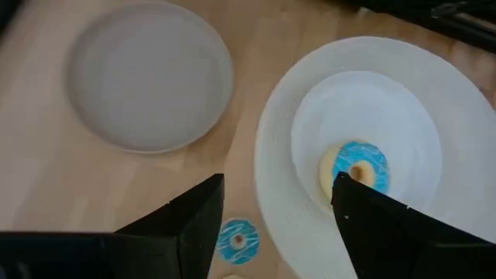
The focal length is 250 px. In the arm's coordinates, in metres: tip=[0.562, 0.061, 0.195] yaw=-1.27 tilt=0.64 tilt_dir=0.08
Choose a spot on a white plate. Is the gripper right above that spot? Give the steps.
White plate: pixel (150, 70)
Spot straight below the gripper: (232, 202)
Gap right in the image: about -0.106 m
Gap up in the image: about 0.158 m
Image right, in the arm's axes = (cos(yaw), sin(yaw)) = (cos(-1.27), sin(-1.27)) = (0.296, -0.955)
Image up, in the arm's axes = (-sin(yaw), cos(yaw)) = (0.955, 0.296)
Move = gap right * image right + gap up * image up = -0.106 * (0.296, -0.955) + 0.158 * (0.955, 0.296) = (0.120, 0.148) m
Target = tip + move = (0.562, 0.061) + (0.120, 0.148) = (0.682, 0.209) m
Distance to move = sqrt(0.120^2 + 0.148^2) = 0.191 m
Lined up (within 0.02 m)? 0.191 >= 0.02, so no
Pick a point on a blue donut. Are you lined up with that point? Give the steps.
Blue donut: pixel (238, 228)
Spot straight below the gripper: (232, 202)
Gap right in the image: about 0.005 m
Gap up in the image: about -0.028 m
Image right, in the arm's axes = (cos(yaw), sin(yaw)) = (cos(-1.27), sin(-1.27)) = (0.296, -0.955)
Image up, in the arm's axes = (-sin(yaw), cos(yaw)) = (0.955, 0.296)
Move = gap right * image right + gap up * image up = 0.005 * (0.296, -0.955) + (-0.028) * (0.955, 0.296) = (-0.025, -0.013) m
Target = tip + move = (0.562, 0.061) + (-0.025, -0.013) = (0.537, 0.048) m
Distance to move = sqrt((-0.025)^2 + (-0.013)^2) = 0.028 m
Lined up (within 0.02 m)? 0.028 >= 0.02, so no
